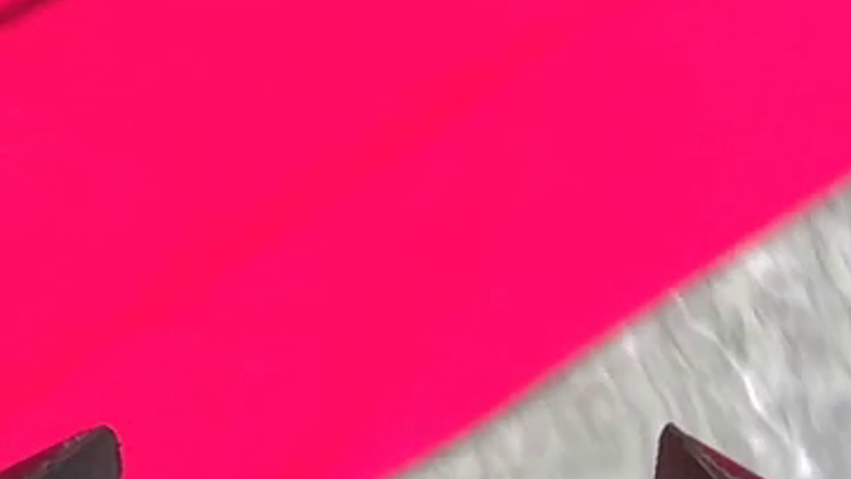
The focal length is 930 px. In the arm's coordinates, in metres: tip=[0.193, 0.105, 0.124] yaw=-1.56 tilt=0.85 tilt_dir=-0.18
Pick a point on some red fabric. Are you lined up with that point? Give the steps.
Red fabric: pixel (272, 192)
Where the gripper would land, going straight down: (313, 384)
Gap right in the picture: about -0.010 m
Gap up in the picture: about 0.054 m
Picture right, in the arm's axes = (cos(yaw), sin(yaw)) = (cos(-1.56), sin(-1.56)) = (0.011, -1.000)
Picture up, in the arm's axes = (-sin(yaw), cos(yaw)) = (1.000, 0.011)
Move = gap right * picture right + gap up * picture up = -0.010 * (0.011, -1.000) + 0.054 * (1.000, 0.011) = (0.054, 0.011) m
New position = tip + move = (0.193, 0.105) + (0.054, 0.011) = (0.247, 0.116) m
Length of the move = sqrt(0.054^2 + 0.011^2) = 0.055 m
Lined up (within 0.02 m)? 0.055 >= 0.02, so no
